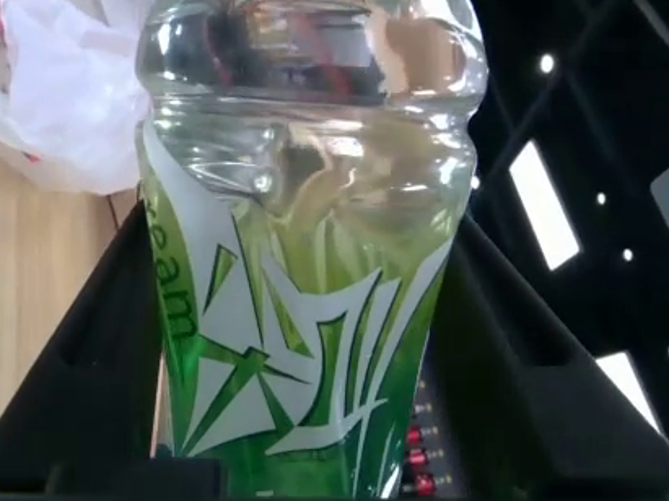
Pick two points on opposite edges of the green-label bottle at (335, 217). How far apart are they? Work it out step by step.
Physical span ≈ 5.4 cm
Edges: (147, 217), (461, 217)
Span in pixels = 461 - 147 = 314 px
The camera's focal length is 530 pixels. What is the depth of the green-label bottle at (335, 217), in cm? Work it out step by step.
Depth = focal length · physical span / span in pixels = 530 · 5.4 / 314 = 9.1 cm
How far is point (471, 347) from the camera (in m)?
0.092
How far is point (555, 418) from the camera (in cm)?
7.2
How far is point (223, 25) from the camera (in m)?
0.082
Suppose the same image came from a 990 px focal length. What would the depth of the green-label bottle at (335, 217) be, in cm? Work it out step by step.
Depth = focal length · physical span / span in pixels = 990 · 5.4 / 314 = 17.0 cm
